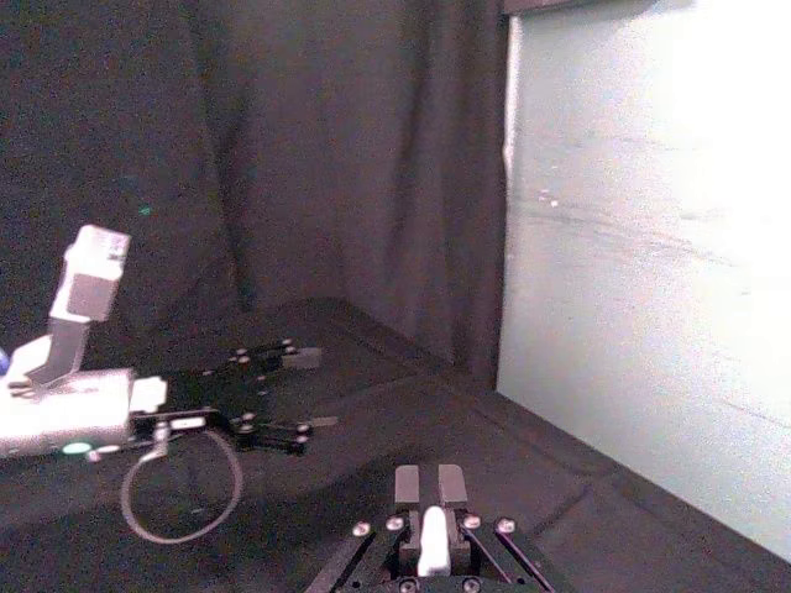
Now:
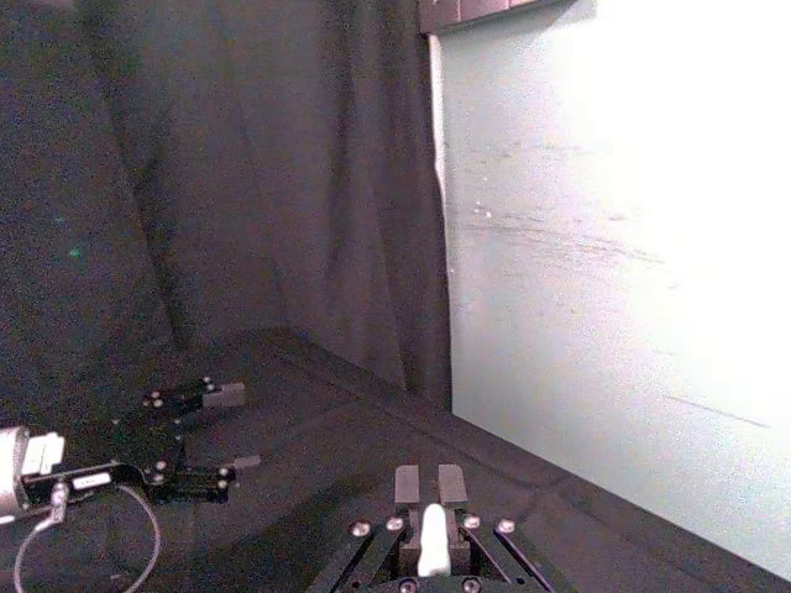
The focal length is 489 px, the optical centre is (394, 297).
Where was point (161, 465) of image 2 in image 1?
[248, 415]
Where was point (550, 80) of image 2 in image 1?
[635, 71]
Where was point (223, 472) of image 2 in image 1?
[302, 428]
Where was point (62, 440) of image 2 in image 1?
[165, 384]
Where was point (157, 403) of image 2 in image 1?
[243, 359]
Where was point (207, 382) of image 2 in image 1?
[286, 344]
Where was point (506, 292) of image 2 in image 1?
[564, 282]
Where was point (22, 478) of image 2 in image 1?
[131, 414]
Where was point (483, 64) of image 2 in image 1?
[565, 50]
